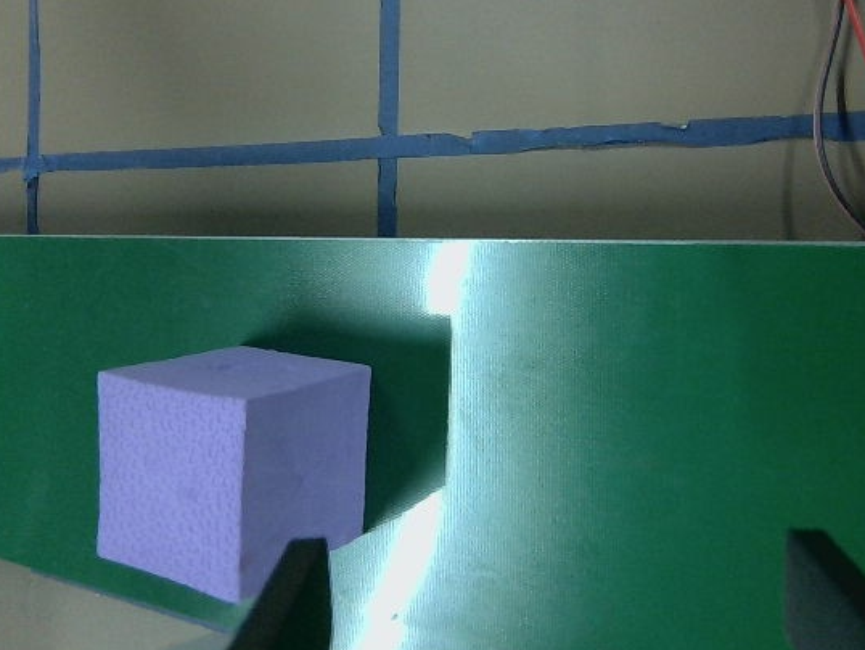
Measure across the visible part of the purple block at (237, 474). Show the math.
Actual size ≈ 8.1 cm
Edge pixels: (102, 474), (364, 474)
Size in the image = 364 - 102 = 262 px
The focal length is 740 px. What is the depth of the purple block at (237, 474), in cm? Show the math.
Distance from the camera = focal length * actual size / size in the image = 740 * 8.1 / 262 = 22.9 cm
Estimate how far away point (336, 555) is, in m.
0.264
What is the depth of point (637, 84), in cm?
28.8
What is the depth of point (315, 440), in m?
0.235
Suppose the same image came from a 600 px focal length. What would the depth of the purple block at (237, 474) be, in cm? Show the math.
Distance from the camera = focal length * actual size / size in the image = 600 * 8.1 / 262 = 18.5 cm
